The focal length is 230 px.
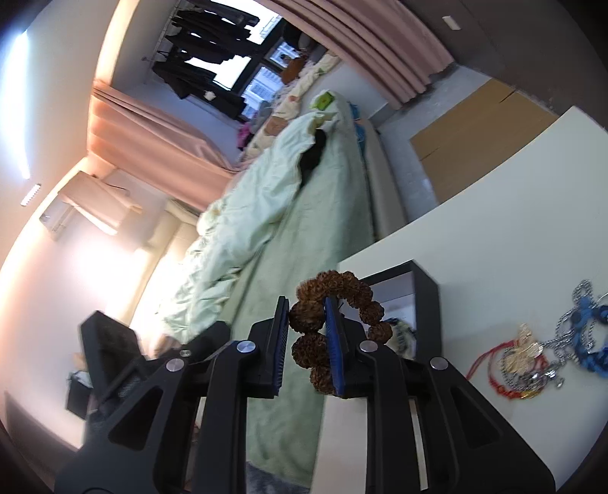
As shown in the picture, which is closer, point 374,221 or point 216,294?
point 374,221

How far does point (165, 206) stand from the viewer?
2251 millimetres

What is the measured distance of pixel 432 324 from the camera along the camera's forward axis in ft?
0.575

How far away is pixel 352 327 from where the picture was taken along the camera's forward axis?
0.100 meters

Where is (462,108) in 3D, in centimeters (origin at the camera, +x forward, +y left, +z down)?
(84.7, -80.5, -69.2)

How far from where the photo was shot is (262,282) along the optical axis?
2.021 feet

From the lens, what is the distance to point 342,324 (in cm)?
10.1

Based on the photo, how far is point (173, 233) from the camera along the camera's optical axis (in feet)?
7.160

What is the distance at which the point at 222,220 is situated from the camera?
126.1cm

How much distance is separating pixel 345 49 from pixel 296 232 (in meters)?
1.267

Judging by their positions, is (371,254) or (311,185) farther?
(311,185)

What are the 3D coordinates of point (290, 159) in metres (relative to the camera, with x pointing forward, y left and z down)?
(0.744, 0.047, -0.278)

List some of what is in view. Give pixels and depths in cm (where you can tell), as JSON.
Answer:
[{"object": "blue braided bracelet", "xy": [587, 334]}, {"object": "brown bead bracelet", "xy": [308, 316]}, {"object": "table", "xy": [494, 228], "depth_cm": 17.9}, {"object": "black box", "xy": [426, 304], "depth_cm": 17.9}]

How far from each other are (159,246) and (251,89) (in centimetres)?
198.1

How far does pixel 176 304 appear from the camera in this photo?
3.868ft

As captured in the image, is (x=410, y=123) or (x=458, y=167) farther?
(x=410, y=123)

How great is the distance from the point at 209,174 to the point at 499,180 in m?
2.174

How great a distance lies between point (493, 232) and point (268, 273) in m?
0.529
